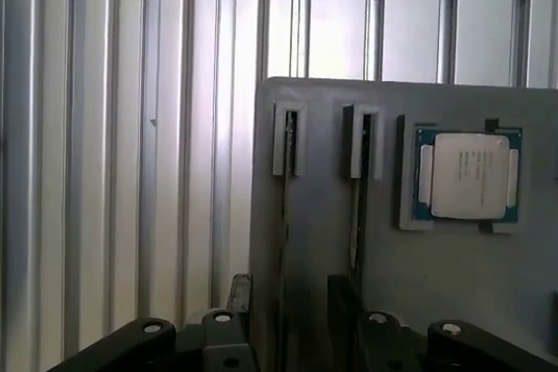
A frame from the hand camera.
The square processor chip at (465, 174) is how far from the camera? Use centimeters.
20.1 cm.

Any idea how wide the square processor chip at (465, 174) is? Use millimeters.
My estimate is 51 mm.

